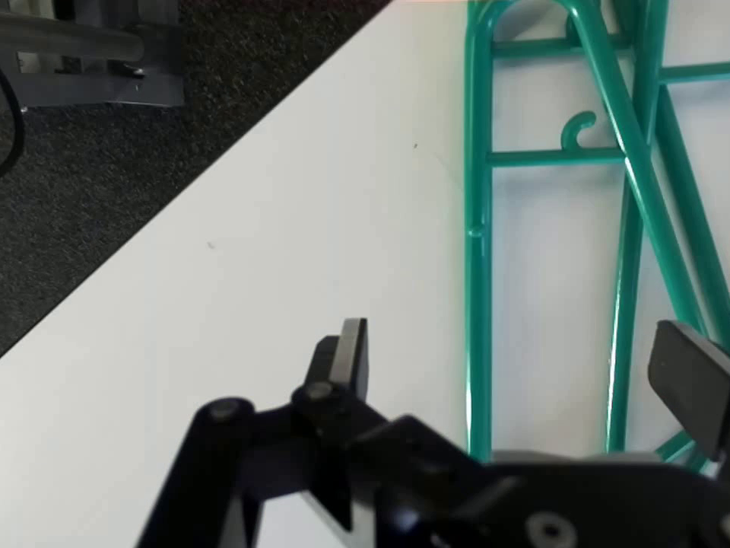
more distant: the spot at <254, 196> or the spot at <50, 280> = The spot at <50, 280>
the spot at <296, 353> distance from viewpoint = 241 millimetres
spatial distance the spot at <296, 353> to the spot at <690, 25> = 203 millimetres
